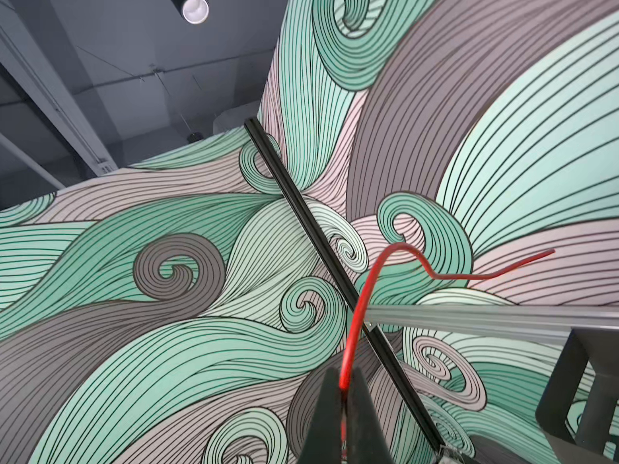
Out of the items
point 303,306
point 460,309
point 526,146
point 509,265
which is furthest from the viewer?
point 303,306

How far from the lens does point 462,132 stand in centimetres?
29.2

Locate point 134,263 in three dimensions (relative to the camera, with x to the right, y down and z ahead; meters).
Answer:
(-0.344, 0.058, 0.591)

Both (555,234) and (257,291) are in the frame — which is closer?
(555,234)

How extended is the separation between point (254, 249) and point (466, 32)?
1.833 feet

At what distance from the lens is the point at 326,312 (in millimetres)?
695

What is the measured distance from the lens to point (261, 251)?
26.57 inches

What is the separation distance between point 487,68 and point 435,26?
2.79 inches

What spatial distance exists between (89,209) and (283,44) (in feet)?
1.575

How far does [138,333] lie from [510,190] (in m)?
0.665

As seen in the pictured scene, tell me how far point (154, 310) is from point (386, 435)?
2.024 feet

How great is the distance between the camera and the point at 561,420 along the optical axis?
0.671 ft

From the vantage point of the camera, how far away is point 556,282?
11.05 inches

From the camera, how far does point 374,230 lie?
520 mm

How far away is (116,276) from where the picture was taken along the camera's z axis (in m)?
0.577

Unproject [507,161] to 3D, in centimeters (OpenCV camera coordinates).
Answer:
(21.6, -7.2, 26.6)

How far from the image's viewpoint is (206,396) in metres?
0.580

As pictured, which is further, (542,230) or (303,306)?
(303,306)

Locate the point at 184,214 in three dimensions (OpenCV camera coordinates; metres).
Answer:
(-0.271, -0.036, 0.639)

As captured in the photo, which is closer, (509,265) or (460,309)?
(509,265)

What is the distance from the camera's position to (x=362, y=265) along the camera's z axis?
2.035 feet

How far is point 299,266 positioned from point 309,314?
0.372 ft

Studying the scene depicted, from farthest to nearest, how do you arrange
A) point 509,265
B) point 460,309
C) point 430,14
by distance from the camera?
point 460,309
point 509,265
point 430,14
